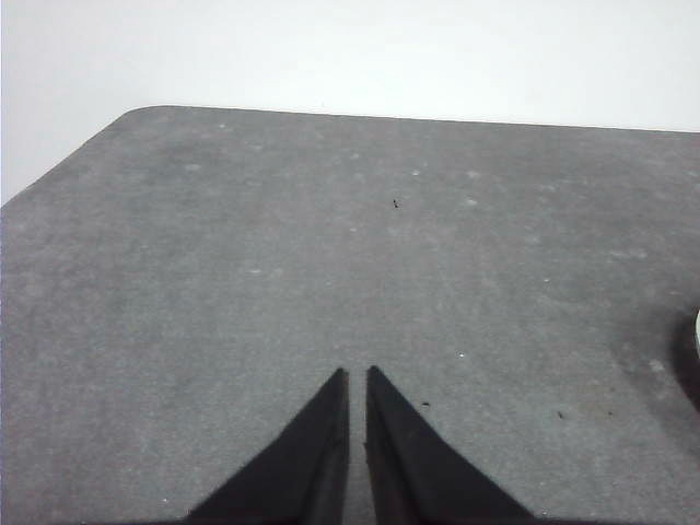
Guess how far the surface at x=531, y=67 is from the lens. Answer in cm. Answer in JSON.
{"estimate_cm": 67.1}
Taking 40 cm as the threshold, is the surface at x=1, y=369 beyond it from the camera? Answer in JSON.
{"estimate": false}
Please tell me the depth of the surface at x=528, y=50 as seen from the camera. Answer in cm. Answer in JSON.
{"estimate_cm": 65.9}
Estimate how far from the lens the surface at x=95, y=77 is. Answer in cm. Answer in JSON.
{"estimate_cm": 66.7}
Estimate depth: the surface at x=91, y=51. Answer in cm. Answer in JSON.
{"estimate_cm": 65.0}
